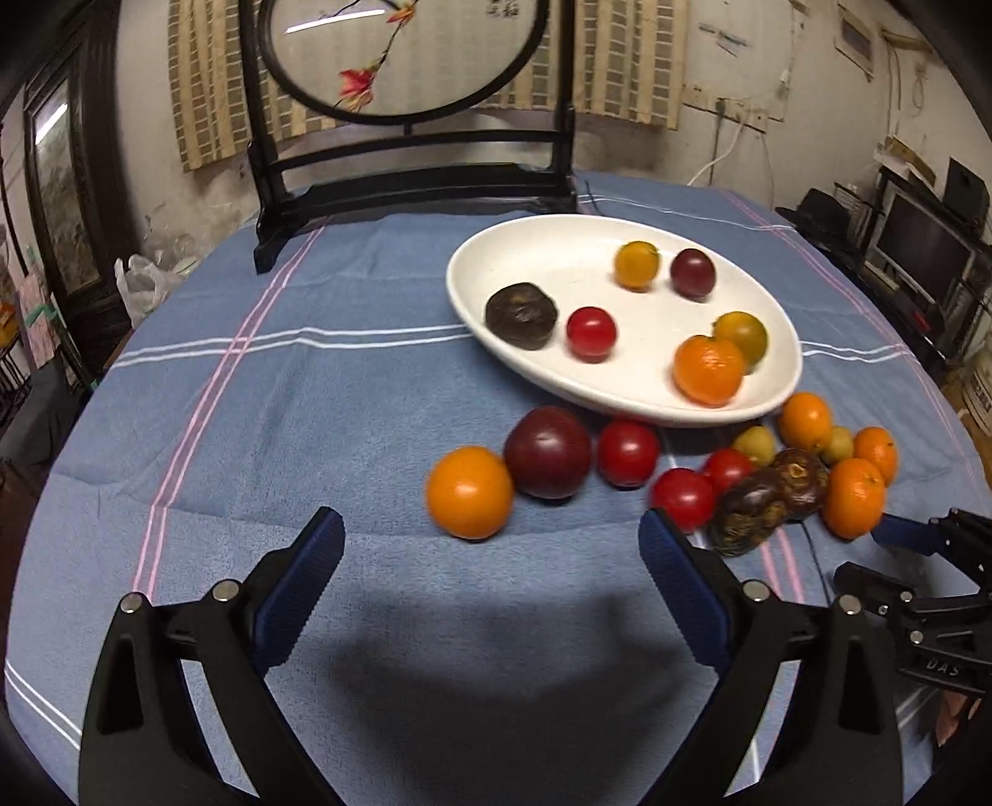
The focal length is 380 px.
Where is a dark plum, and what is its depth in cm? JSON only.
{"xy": [547, 452], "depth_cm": 15.2}
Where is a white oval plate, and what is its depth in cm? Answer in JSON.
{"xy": [489, 261], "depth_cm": 28.2}
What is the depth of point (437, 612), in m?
0.134
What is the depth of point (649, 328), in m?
0.247
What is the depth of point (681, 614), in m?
0.076
